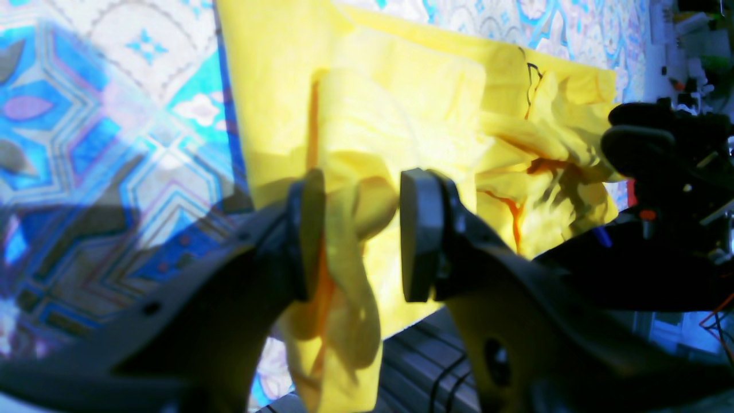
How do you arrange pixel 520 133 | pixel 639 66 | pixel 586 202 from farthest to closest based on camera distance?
1. pixel 639 66
2. pixel 586 202
3. pixel 520 133

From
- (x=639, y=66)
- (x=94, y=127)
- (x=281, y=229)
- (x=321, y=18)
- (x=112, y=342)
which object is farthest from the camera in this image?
(x=639, y=66)

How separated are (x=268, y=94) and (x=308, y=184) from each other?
0.201ft

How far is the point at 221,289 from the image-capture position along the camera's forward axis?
70mm

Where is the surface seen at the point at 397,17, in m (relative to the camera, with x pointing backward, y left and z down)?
(-0.195, -0.015, -0.121)

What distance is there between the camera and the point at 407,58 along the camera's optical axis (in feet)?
0.625

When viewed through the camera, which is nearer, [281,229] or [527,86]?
[281,229]

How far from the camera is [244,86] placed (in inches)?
5.28

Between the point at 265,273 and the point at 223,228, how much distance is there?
7.3cm

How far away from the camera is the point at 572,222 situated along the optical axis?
0.385m

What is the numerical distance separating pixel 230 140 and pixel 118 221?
0.179 feet

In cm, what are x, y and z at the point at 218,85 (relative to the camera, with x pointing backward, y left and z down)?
(-13.9, 6.9, -5.5)

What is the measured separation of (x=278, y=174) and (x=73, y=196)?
0.073 meters

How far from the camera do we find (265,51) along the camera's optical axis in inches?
5.35

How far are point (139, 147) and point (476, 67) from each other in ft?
0.680

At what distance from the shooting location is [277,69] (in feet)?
0.454

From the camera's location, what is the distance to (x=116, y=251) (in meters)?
0.122

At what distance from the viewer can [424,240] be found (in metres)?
0.088

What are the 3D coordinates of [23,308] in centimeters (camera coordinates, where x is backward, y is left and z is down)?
(-10.7, 12.4, 3.5)

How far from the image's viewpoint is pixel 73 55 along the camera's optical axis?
0.108 metres

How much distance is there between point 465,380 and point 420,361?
0.041 meters

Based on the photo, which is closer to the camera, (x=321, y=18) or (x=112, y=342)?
(x=112, y=342)

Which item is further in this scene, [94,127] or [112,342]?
[94,127]
